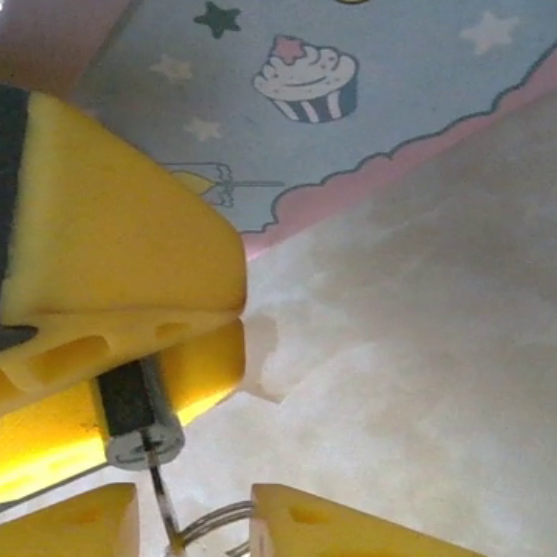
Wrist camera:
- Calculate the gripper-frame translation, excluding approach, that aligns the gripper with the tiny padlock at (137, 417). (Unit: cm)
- left: 0.9 centimeters / up: 1.4 centimeters
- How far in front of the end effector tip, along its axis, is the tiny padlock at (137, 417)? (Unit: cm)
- roughly 0.6 centimeters
